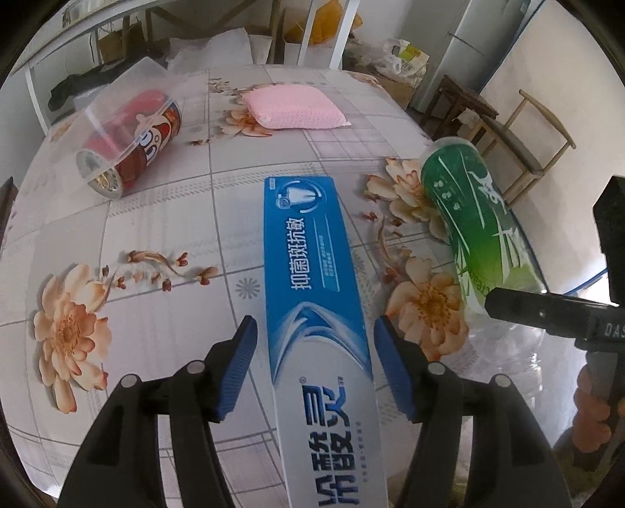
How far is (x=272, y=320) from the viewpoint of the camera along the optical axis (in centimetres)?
9.8

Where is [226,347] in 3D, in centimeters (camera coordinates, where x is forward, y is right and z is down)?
(8.6, -3.3, 3.4)

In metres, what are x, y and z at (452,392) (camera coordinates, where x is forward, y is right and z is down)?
(0.060, 0.046, 0.043)

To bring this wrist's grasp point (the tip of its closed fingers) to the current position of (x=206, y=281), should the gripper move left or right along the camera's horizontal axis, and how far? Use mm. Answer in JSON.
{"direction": "left", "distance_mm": 67}

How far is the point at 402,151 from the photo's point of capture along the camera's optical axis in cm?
25.8

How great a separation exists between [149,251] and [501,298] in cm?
22.2

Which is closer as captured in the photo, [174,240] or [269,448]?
[269,448]

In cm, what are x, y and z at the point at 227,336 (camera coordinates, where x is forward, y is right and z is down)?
(13.0, -4.9, 4.4)

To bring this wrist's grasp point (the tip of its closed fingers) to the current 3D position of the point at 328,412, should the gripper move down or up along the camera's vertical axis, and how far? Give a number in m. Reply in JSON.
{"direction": "down", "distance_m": 0.025}

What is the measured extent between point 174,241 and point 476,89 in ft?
6.817

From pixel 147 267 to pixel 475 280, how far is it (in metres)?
0.217

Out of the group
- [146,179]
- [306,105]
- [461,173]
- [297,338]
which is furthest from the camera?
[306,105]

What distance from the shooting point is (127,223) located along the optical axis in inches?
5.89

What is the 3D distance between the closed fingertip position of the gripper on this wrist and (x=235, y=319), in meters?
0.046

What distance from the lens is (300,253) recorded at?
0.375 feet

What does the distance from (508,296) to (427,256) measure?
9.8 centimetres

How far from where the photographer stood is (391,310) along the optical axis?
0.522ft

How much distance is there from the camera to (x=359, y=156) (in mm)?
235

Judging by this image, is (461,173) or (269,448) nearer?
(269,448)

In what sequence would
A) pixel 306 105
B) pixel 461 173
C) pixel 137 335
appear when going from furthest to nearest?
pixel 306 105 → pixel 461 173 → pixel 137 335

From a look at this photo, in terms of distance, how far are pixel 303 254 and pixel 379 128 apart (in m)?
0.254

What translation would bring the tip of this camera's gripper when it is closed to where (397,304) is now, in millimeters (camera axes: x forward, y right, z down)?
(32, 61, -5)

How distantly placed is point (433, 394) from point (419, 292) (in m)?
0.117

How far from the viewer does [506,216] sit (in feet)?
0.407

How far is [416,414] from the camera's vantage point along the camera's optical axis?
0.202 feet

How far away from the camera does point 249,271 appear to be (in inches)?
6.00

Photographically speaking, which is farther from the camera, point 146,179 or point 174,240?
point 146,179
